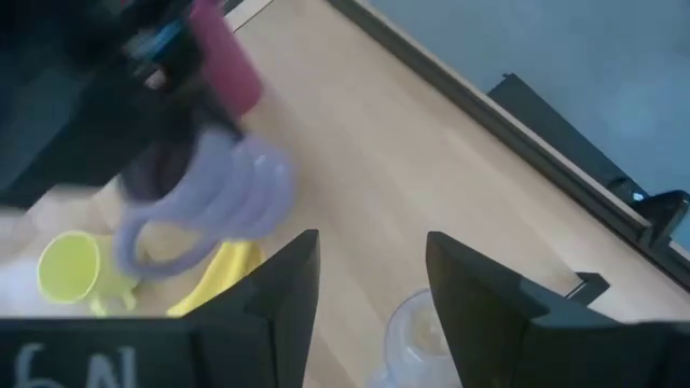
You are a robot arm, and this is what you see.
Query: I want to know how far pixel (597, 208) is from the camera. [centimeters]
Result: 40.8cm.
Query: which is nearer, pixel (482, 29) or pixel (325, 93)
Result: Pixel (325, 93).
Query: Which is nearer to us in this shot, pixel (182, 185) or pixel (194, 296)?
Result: Pixel (182, 185).
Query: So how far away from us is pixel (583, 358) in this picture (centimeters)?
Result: 4.6cm.
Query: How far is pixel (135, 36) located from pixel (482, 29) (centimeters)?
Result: 156.4cm.
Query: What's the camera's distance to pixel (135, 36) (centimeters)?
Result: 14.1cm.
